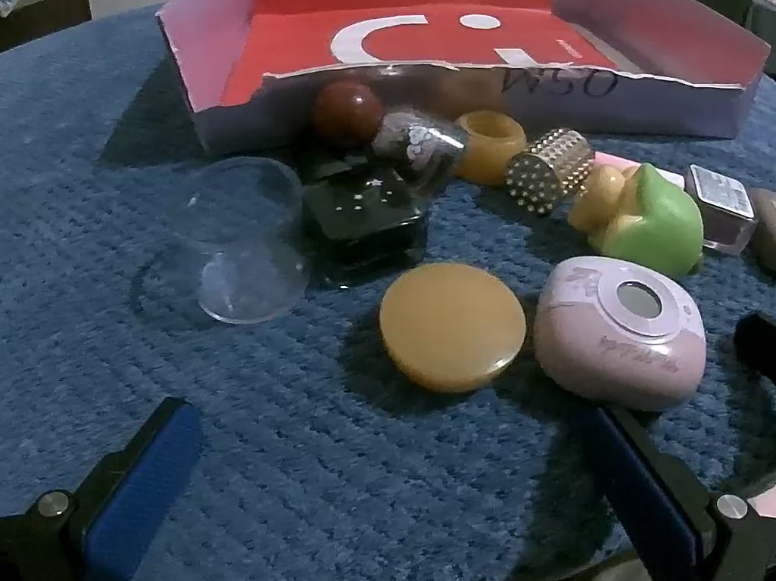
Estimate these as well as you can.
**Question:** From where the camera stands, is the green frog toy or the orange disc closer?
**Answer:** The orange disc.

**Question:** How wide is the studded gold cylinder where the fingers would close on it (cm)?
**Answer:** Roughly 2.4 cm.

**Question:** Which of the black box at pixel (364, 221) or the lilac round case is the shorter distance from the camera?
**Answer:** The lilac round case.

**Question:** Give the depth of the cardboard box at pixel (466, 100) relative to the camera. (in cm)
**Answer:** Roughly 18.8 cm.

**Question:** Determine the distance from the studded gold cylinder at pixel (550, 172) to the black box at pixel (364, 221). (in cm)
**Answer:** Roughly 7.0 cm.

